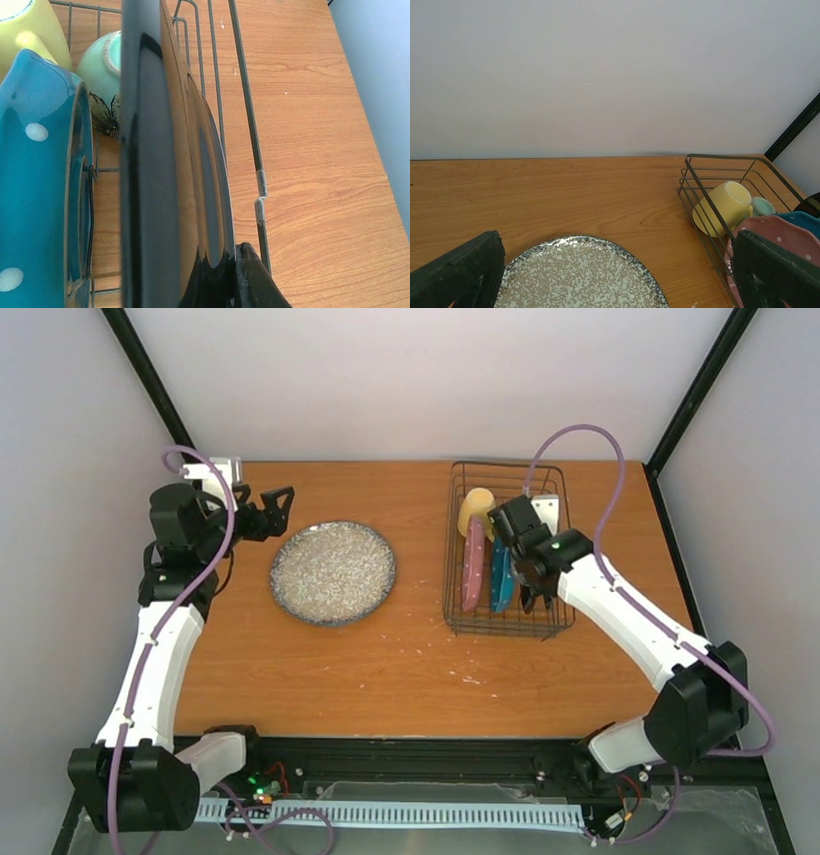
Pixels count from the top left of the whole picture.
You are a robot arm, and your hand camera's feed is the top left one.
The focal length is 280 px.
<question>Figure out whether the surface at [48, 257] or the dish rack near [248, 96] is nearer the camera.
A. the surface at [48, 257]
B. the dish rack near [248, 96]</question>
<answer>A</answer>
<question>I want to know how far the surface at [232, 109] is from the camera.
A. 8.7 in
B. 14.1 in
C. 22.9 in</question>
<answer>B</answer>
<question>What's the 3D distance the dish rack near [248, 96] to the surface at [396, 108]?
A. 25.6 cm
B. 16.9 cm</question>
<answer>A</answer>
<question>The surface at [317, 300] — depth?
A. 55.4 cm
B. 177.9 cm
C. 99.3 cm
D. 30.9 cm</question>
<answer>D</answer>
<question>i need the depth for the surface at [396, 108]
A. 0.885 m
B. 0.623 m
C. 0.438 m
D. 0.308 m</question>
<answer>C</answer>
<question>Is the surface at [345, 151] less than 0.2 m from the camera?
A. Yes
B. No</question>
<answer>B</answer>
